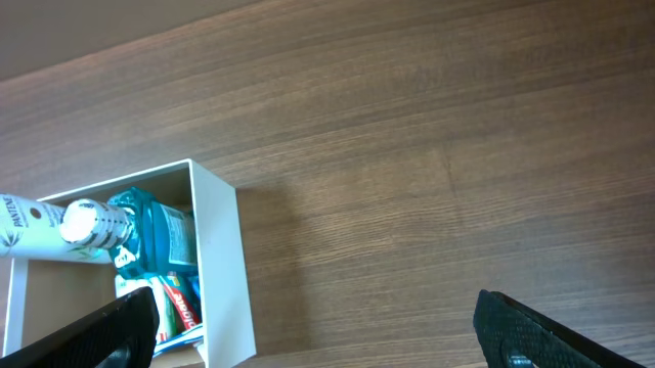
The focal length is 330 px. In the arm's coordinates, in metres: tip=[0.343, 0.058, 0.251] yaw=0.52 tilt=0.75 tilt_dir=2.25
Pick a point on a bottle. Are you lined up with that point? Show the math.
Bottle: at (31, 218)
Going straight down, the gripper lands at: (361, 293)
Gap right in the picture ≈ -0.264 m
Gap up in the picture ≈ 0.057 m
Picture right, in the arm's axes = (cos(yaw), sin(yaw)) = (cos(0.52), sin(0.52)) = (0.868, 0.497)
Picture up, in the arm's axes = (-sin(yaw), cos(yaw)) = (-0.497, 0.868)
Move = gap right · picture right + gap up · picture up = -0.264 · (0.868, 0.497) + 0.057 · (-0.497, 0.868) = (-0.257, -0.082) m
Target = tip + move = (0.343, 0.058) + (-0.257, -0.082) = (0.086, -0.024) m
Distance to move = √((-0.257)² + (-0.082)²) = 0.270 m
Lined up (within 0.02 m)? 0.270 ≥ 0.02, so no
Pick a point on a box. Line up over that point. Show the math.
Box: at (59, 290)
Going straight down, the gripper lands at: (361, 293)
Gap right in the picture ≈ -0.308 m
Gap up in the picture ≈ -0.001 m
Picture right, in the arm's axes = (cos(yaw), sin(yaw)) = (cos(0.52), sin(0.52)) = (0.868, 0.497)
Picture up, in the arm's axes = (-sin(yaw), cos(yaw)) = (-0.497, 0.868)
Move = gap right · picture right + gap up · picture up = -0.308 · (0.868, 0.497) + (-0.001) · (-0.497, 0.868) = (-0.267, -0.154) m
Target = tip + move = (0.343, 0.058) + (-0.267, -0.154) = (0.076, -0.096) m
Distance to move = √((-0.267)² + (-0.154)²) = 0.308 m
Lined up before the move (within 0.02 m)? 0.308 ≥ 0.02, so no
